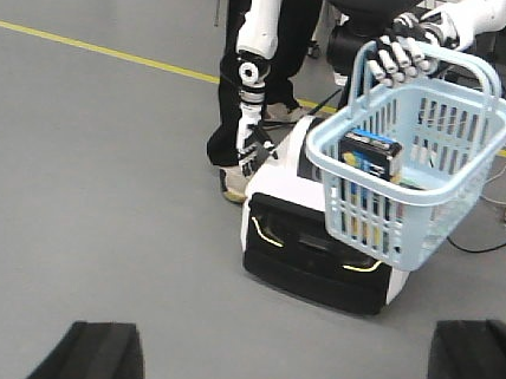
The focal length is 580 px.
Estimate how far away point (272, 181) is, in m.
1.518
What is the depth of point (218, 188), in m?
1.978
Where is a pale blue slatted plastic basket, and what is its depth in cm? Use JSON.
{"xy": [451, 128], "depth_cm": 102.6}
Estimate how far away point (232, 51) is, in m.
1.510
